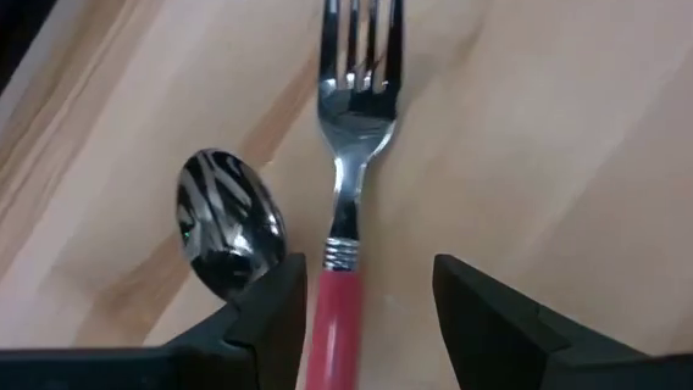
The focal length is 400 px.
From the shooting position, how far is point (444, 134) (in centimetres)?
12.8

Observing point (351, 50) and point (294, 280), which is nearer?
point (294, 280)

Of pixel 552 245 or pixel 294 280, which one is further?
pixel 552 245

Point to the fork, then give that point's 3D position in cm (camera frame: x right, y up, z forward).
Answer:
(348, 166), at (0.1, 0.9, 12.3)

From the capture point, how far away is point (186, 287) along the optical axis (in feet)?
0.451

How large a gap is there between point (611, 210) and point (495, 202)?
3.6 centimetres

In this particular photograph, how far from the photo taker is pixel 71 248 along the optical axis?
141mm

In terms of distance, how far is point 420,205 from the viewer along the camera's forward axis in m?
0.129

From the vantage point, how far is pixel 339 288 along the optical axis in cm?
11.9

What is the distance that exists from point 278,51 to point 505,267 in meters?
0.103

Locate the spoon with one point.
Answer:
[229, 221]

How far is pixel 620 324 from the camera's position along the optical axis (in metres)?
0.123

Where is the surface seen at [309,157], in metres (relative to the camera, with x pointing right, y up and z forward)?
(-0.012, 0.012, 0.132)

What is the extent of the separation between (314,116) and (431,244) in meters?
0.057

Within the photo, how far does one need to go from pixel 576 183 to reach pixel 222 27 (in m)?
0.126

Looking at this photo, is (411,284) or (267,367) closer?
(267,367)

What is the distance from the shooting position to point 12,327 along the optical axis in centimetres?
14.4

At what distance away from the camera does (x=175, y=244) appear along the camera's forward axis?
13.7 cm

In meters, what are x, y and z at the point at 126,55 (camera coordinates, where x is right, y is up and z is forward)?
(-0.077, 0.049, 0.137)
